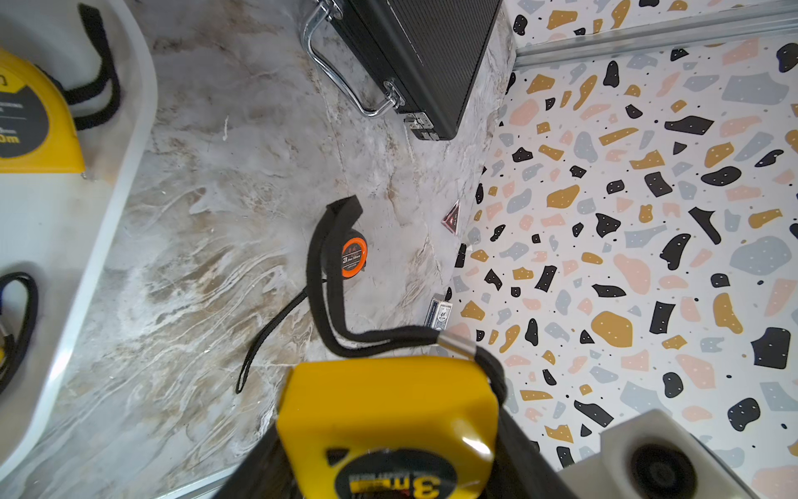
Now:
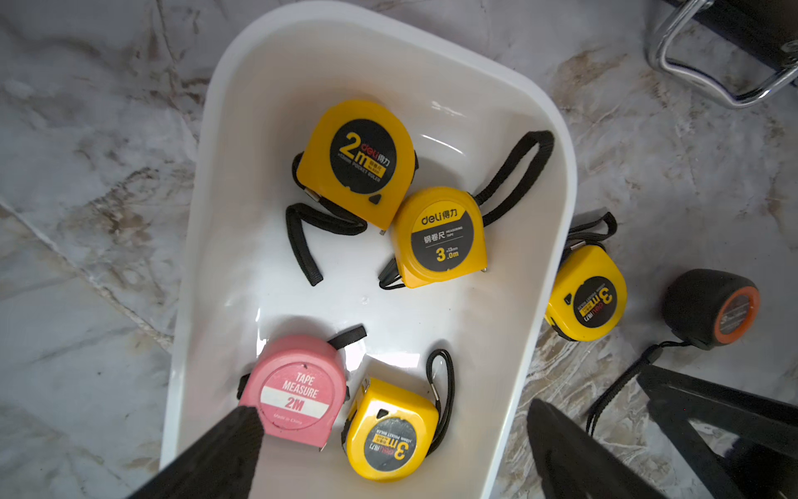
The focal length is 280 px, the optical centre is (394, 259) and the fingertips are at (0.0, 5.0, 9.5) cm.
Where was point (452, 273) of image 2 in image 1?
[13, 164]
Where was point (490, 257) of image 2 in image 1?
[90, 161]
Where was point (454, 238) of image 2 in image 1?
[7, 117]
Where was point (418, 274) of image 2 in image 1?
out of view
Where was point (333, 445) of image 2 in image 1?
out of view
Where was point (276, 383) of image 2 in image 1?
out of view
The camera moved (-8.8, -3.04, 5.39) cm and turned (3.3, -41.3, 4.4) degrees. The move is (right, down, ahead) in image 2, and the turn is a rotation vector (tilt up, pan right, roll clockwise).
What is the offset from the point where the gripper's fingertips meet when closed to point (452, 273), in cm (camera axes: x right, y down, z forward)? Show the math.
In image 1: (13, 164)
Lens distortion: small
With the camera's turn undone = (13, 164) rotated by (-3.3, 41.3, -4.4) degrees = (331, 227)
Parallax in x = 331 - 452 = -121 px
Pixels from centre = 331 - 394 = -63 px
Depth = (focal length × move right - pixels from centre × move ahead) / parallax = (280 × (-8.8) - (-63) × 5.39) / (-121) = (-2464 - (-339.57)) / (-121) = -2124.43 / (-121) = 17.6 cm
Right of the camera = (x - centre x) × depth / focal length = (452 - 394) × 17.6 / 280 = 3.6 cm
Down from the camera = (y - centre y) × depth / focal length = (273 - 259) × 17.6 / 280 = 0.9 cm
From the fingertips = (right, down, depth) - fingertips = (3.6, 0.9, 17.6) - (0.0, 5.0, 9.5) = (3.6, -4.1, 8.1) cm
Is that point where the fingertips would close? no
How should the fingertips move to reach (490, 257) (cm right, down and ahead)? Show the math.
In image 1: (90, 161)
Lens distortion: small
With the camera's turn undone = (90, 161) rotated by (-3.3, 41.3, -4.4) degrees = (362, 217)
Parallax in x = 362 - 490 = -128 px
Pixels from centre = 362 - 394 = -32 px
Depth = (focal length × move right - pixels from centre × move ahead) / parallax = (280 × (-8.8) - (-32) × 5.39) / (-128) = (-2464 - (-172.48)) / (-128) = -2291.52 / (-128) = 17.9 cm
Right of the camera = (x - centre x) × depth / focal length = (490 - 394) × 17.9 / 280 = 6.1 cm
Down from the camera = (y - centre y) × depth / focal length = (257 - 259) × 17.9 / 280 = -0.1 cm
From the fingertips = (right, down, depth) - fingertips = (6.1, -0.1, 17.9) - (0.0, 5.0, 9.5) = (6.1, -5.1, 8.4) cm
Is that point where the fingertips would close? no
